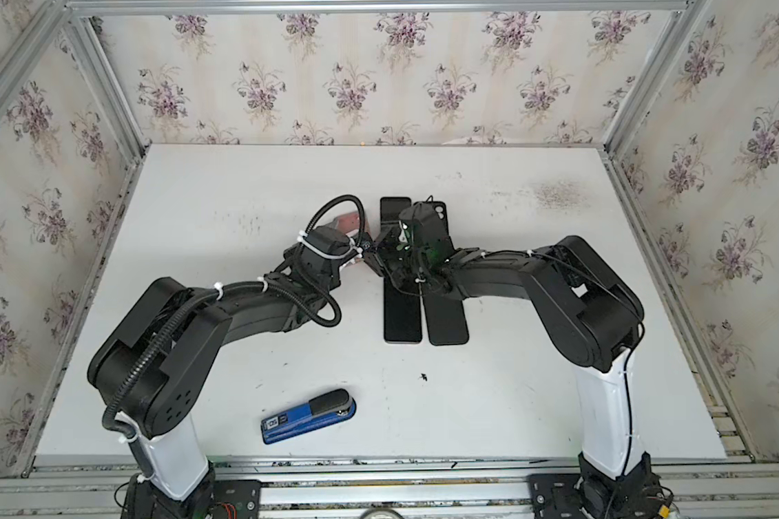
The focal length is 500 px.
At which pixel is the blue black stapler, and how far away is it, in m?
(337, 404), 0.791 m
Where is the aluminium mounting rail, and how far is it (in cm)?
(441, 498), 75.8 cm
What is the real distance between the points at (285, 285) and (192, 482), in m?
0.263
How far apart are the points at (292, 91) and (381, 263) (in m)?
0.500
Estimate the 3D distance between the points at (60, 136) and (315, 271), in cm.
60.2
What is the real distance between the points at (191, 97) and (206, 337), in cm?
83.9
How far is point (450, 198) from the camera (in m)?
1.153
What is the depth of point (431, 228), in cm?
80.9
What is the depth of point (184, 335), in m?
0.485
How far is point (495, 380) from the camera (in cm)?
87.7
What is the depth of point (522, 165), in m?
1.241
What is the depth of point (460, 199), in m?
1.141
